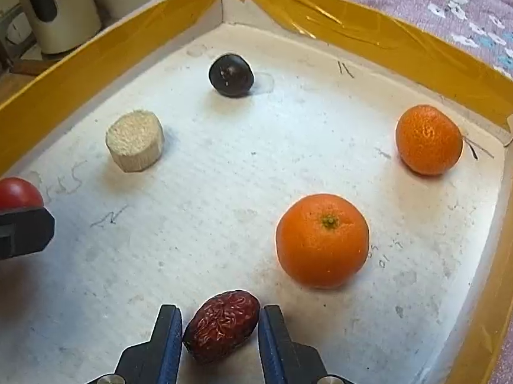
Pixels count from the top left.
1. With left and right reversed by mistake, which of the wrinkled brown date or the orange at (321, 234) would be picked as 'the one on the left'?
the orange
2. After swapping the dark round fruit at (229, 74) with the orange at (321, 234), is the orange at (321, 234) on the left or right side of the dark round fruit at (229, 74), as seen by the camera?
left
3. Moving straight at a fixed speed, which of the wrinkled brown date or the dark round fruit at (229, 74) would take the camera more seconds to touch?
the dark round fruit
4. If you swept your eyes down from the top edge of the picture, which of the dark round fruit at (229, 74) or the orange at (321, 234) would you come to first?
the dark round fruit
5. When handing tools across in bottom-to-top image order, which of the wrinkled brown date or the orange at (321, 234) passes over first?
the wrinkled brown date
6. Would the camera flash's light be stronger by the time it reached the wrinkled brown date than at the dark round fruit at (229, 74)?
yes
